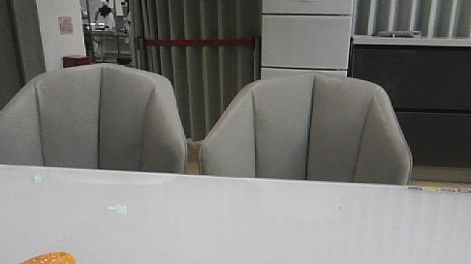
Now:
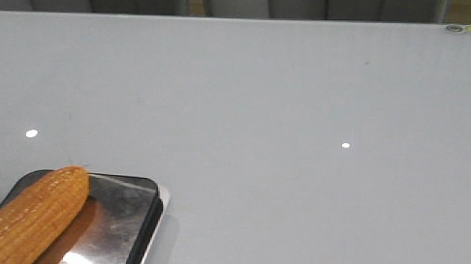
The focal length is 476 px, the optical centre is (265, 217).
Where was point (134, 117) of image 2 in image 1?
[124, 239]
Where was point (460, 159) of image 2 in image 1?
out of view
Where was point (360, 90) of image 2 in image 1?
[334, 226]
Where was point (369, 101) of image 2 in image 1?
[343, 233]
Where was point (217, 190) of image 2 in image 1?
out of view
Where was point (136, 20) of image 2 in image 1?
[137, 175]
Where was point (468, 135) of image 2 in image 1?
[434, 260]
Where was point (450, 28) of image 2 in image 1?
[411, 188]
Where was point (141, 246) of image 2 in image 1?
out of view
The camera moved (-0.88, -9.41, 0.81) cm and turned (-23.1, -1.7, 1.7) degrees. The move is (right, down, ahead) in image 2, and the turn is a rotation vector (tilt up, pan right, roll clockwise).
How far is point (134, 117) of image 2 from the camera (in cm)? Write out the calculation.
Match in image 1: (124, 239)
Lens distortion: small
Corrected for the turn = (124, 239) rotated by (23.1, 1.7, -1.7) degrees = (129, 45)
Shift in y = 45 - 117 = -72 px
Pixels from centre = 45 - 217 = -172 px
Depth = (focal length × move down - pixels from centre × move ahead) / shift = (476 × (-9.41) - (-172) × 0.81) / (-72) = (-4479.16 - (-139.32)) / (-72) = -4339.84 / (-72) = 60.3 cm
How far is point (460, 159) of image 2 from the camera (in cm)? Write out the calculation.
Match in image 1: out of view, so can't triangulate
Estimated depth ≈ 52.0 cm
